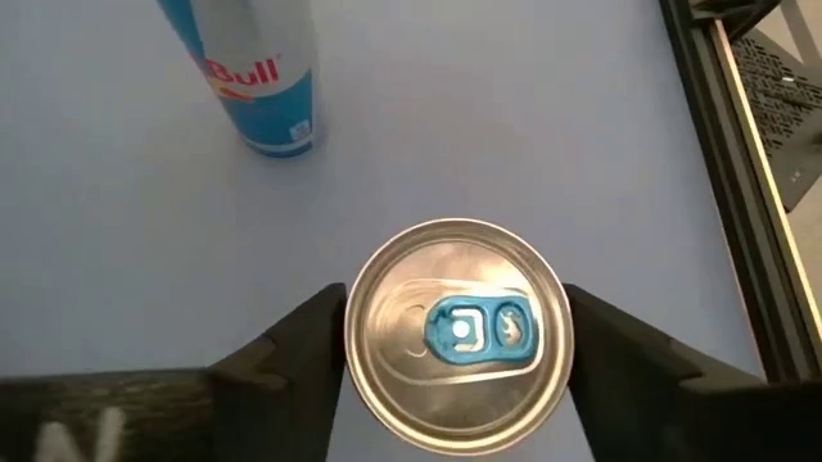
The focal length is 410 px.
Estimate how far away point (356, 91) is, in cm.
26.1
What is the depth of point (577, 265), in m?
0.238
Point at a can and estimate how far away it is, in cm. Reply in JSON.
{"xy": [460, 327], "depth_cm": 8.9}
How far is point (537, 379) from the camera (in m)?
0.086
